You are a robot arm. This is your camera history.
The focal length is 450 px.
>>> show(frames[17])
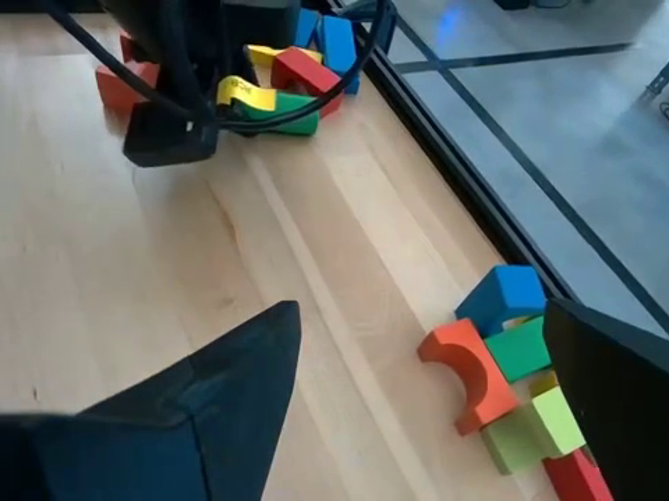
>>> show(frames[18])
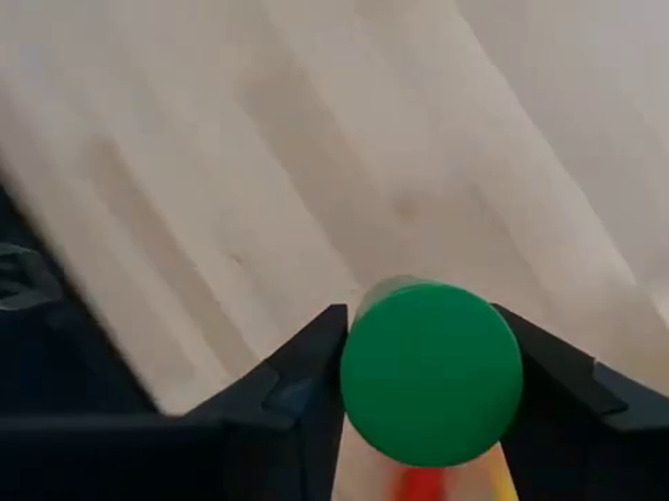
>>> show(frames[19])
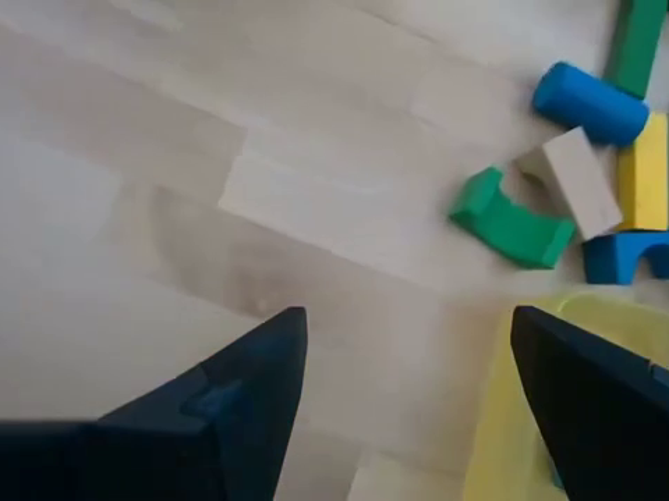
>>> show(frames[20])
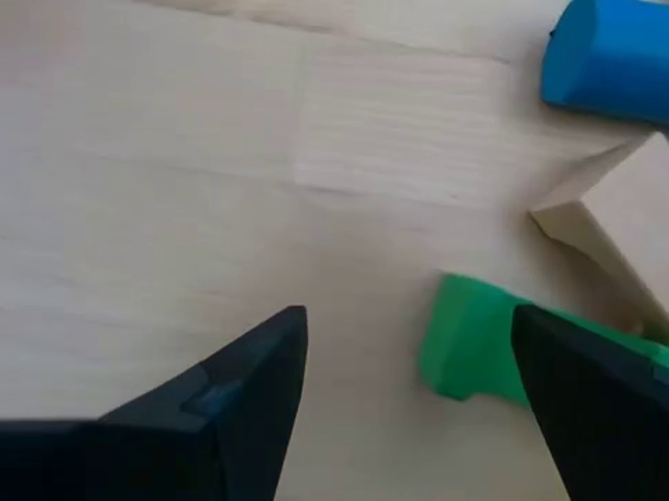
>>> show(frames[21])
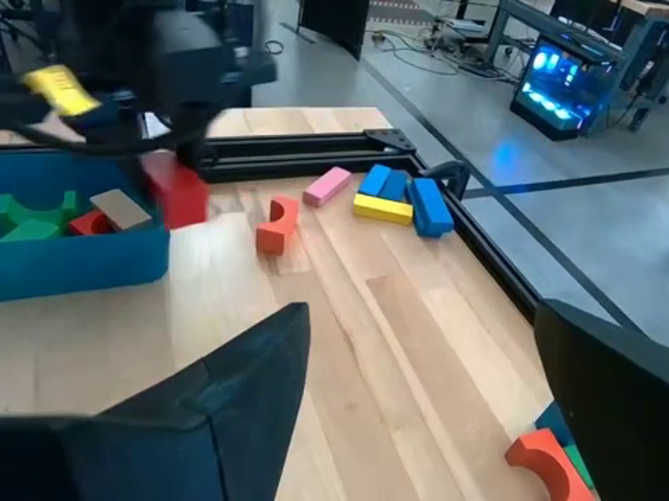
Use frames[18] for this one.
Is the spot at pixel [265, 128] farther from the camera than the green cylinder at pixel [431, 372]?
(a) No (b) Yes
b

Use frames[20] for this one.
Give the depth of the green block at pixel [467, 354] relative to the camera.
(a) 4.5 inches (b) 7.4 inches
a

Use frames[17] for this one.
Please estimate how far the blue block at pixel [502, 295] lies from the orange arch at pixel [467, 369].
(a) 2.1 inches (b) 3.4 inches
a

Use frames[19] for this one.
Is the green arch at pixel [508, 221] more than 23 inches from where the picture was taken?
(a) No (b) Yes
a

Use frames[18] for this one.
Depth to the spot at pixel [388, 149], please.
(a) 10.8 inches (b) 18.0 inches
a

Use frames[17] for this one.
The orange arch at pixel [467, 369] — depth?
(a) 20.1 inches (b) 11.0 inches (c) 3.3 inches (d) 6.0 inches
b

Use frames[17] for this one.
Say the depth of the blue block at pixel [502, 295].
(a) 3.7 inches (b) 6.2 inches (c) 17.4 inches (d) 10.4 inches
d

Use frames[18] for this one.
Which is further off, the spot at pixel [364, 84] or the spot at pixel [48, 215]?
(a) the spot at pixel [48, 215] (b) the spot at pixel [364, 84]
a

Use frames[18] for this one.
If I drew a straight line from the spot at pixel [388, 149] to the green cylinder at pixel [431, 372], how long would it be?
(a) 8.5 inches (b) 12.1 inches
a

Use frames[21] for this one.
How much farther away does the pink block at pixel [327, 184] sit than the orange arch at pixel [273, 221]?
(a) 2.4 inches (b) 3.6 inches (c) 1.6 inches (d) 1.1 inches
b

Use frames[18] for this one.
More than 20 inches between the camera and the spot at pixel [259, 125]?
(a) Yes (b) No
b

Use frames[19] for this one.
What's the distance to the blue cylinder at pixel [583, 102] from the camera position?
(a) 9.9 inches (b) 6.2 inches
a

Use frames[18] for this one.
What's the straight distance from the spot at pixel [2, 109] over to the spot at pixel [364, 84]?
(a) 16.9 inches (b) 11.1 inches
b

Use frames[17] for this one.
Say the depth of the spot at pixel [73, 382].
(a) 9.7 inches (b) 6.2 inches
a

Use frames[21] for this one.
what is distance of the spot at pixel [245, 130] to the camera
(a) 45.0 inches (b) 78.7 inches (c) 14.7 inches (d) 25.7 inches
d

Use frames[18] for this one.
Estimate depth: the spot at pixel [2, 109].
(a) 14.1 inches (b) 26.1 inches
a

